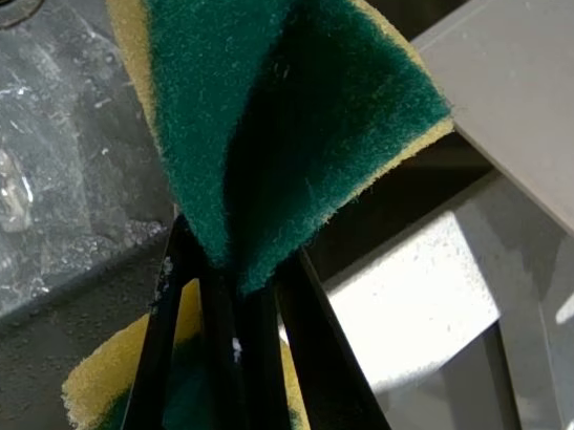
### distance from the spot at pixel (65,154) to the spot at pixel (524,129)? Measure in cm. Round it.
34 centimetres.

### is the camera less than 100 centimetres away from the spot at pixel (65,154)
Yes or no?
Yes.

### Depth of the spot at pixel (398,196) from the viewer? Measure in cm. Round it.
53 centimetres.

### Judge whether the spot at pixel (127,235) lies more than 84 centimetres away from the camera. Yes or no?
No.

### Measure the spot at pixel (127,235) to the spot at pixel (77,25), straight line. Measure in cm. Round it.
18 centimetres.

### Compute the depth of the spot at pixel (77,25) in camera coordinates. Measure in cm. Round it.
54 centimetres.

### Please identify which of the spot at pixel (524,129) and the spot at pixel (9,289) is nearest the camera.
The spot at pixel (524,129).

